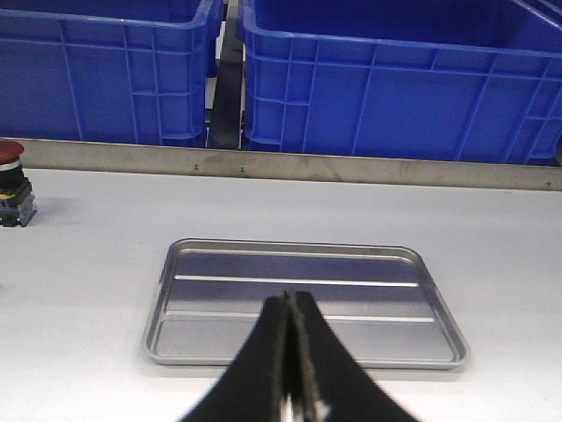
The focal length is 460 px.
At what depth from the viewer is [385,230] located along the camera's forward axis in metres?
0.502

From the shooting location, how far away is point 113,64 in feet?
1.649

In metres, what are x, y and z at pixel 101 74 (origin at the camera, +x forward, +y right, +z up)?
(0.509, -0.198, 0.150)

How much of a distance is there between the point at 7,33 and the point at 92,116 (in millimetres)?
115

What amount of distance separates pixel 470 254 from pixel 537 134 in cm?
21.6

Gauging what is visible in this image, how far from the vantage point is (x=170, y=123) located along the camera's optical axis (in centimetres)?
55.2

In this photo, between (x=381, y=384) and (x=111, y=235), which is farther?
(x=111, y=235)

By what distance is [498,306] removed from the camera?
1.338 feet

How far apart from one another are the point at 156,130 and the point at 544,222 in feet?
1.542

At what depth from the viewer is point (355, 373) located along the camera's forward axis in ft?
0.257

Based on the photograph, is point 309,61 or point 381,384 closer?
point 381,384

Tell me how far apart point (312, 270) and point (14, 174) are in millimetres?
291

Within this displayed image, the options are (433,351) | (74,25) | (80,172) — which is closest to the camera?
(433,351)

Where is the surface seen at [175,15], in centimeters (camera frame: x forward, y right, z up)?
(76.0, -17.4, 32.2)

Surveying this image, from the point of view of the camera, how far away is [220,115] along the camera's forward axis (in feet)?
2.107

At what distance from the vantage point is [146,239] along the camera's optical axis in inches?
17.78

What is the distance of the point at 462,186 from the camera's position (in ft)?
2.000

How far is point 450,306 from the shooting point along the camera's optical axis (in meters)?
0.402

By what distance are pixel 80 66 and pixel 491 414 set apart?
1.640 feet

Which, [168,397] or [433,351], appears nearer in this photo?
[168,397]

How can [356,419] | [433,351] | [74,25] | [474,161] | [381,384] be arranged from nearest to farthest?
[356,419] < [381,384] < [433,351] < [74,25] < [474,161]

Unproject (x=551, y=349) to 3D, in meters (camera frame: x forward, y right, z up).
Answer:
(0.368, 0.212, -0.108)

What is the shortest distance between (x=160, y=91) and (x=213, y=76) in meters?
0.240
